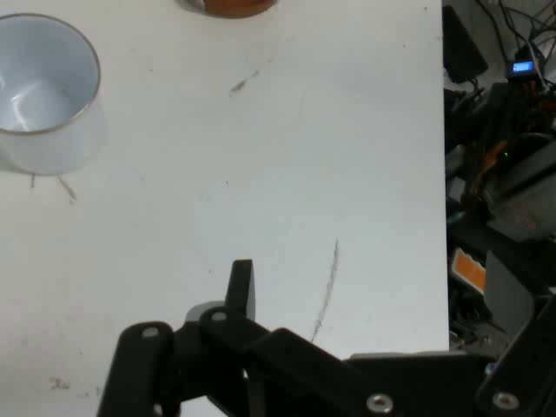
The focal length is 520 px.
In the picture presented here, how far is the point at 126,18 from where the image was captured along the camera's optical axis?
0.56 metres

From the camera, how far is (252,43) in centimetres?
58.5

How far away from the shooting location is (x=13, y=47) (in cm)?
44.3

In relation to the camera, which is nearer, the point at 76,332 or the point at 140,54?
the point at 76,332

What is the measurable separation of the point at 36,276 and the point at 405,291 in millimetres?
343

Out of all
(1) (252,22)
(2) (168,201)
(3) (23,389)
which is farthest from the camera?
(1) (252,22)

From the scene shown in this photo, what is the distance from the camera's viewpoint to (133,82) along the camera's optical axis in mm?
534

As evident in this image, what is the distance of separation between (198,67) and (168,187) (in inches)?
5.54

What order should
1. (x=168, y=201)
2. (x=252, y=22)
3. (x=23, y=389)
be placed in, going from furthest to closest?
(x=252, y=22), (x=168, y=201), (x=23, y=389)

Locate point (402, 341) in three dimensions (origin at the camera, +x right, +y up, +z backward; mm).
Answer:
(120, -130, -510)

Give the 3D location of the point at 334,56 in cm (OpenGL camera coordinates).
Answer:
(6.5, 17.4, -60.6)

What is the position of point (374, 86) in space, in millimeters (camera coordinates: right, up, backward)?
(111, 140, -606)

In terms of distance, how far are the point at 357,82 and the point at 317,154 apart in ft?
0.35

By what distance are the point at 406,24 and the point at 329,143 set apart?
0.666ft

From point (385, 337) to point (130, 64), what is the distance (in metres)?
0.37

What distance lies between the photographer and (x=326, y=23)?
2.029 ft

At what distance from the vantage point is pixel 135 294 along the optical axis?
0.47 meters

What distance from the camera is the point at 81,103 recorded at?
49.1 cm

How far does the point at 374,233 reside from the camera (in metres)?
0.54

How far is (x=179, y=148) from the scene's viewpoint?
1.713 feet

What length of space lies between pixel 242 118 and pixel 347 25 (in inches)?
7.31

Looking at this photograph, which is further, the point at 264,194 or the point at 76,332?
the point at 264,194
